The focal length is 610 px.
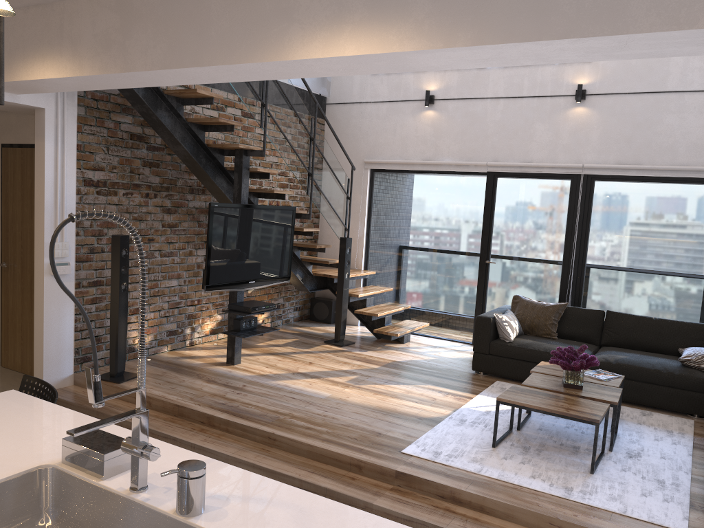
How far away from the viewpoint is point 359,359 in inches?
246

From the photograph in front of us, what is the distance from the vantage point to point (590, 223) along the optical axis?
21.5ft

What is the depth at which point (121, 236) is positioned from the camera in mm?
4942

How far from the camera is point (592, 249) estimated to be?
6.56m

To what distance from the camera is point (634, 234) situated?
6.35 metres

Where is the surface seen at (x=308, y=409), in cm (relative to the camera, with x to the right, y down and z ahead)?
(-33, 104, 465)

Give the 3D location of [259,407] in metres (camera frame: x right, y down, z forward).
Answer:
(-0.70, 1.02, 4.63)

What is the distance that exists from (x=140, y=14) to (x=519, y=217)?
481cm

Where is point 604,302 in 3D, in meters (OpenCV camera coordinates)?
(2.71, 0.32, 6.54)

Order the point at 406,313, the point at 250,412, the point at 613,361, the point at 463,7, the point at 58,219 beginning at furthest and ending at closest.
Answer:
the point at 406,313 > the point at 613,361 > the point at 58,219 > the point at 250,412 > the point at 463,7

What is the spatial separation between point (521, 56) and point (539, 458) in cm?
262

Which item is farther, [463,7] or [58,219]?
[58,219]

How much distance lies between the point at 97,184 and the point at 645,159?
17.2 ft

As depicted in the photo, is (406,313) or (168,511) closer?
(168,511)

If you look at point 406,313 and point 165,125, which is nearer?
point 165,125

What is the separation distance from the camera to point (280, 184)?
24.1 ft

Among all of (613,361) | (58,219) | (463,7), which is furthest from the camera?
(613,361)

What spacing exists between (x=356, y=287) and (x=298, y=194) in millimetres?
1405

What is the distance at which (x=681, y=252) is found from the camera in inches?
242

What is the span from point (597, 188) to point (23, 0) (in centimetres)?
545

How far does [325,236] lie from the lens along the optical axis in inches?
321

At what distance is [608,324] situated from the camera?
599 cm

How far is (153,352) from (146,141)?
6.58 feet
